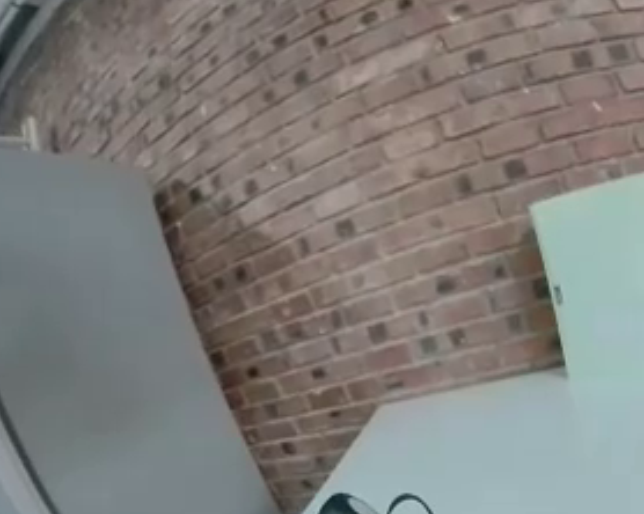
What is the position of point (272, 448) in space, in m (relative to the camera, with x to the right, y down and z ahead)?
(-0.161, 0.520, 0.896)

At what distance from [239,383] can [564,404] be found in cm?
79.6

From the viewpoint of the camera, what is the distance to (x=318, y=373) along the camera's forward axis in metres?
0.822

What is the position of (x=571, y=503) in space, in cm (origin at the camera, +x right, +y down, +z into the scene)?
(25.0, 23.9, 23.5)

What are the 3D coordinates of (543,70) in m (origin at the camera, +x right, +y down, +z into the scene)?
(0.396, -0.393, 0.606)

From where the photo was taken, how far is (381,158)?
0.745m

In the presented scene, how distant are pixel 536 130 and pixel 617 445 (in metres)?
0.581

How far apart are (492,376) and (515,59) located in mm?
653

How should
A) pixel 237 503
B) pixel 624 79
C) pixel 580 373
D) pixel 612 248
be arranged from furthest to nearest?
pixel 237 503, pixel 624 79, pixel 580 373, pixel 612 248

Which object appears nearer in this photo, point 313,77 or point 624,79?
point 624,79

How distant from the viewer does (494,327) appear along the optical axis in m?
0.648

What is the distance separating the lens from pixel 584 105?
0.574m

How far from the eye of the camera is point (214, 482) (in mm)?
698

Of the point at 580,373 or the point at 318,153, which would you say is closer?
the point at 580,373

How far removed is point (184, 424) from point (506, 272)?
0.761 meters

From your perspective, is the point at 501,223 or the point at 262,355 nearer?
the point at 501,223

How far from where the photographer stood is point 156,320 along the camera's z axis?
78.6 cm

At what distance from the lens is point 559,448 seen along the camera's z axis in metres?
0.336

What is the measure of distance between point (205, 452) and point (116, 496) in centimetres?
24.3

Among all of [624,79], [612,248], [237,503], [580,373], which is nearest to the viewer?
[612,248]

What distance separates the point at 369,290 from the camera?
0.761 meters

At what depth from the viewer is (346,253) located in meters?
0.781

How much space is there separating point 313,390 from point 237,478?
298 millimetres
